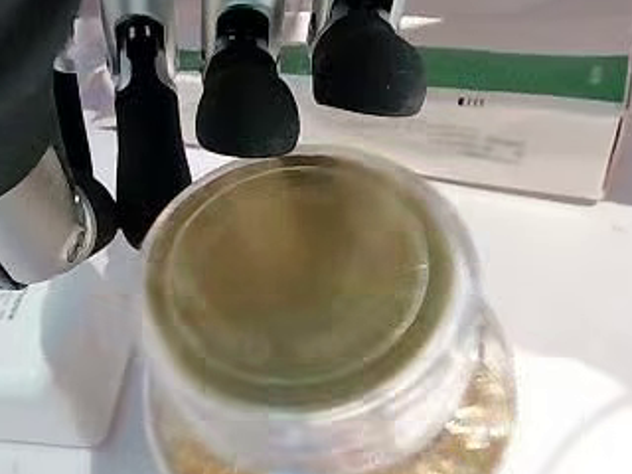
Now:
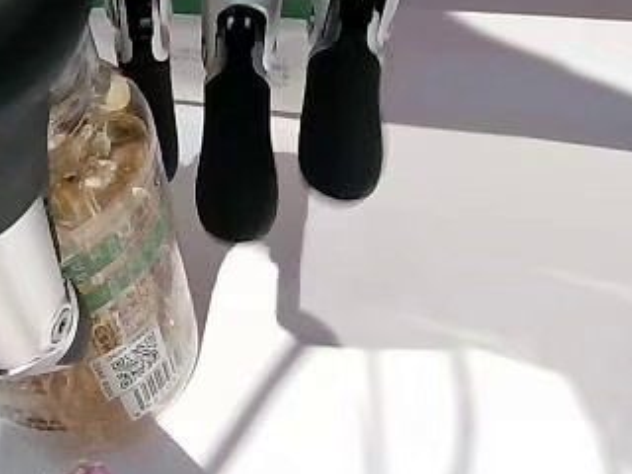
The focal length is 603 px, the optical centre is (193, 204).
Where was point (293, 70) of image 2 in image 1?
[526, 149]
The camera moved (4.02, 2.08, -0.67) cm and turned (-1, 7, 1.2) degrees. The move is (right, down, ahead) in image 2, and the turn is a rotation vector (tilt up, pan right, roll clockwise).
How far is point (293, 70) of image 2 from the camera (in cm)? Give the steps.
Same point in image 1: (526, 149)
Lens distortion: small
With the camera's turn undone = (526, 149) rotated by (1, -7, -1.2) degrees = (435, 136)
Parallax in x = 435 − 293 = 142 px
Pixels from centre = 435 − 193 = 242 px
Depth = (focal length × move right − pixels from centre × move ahead) ÷ parallax = (603 × 4.02 − 242 × (-0.67)) ÷ 142 = (2424.06 − (-162.14)) ÷ 142 = 2586.2 ÷ 142 = 18.2 cm
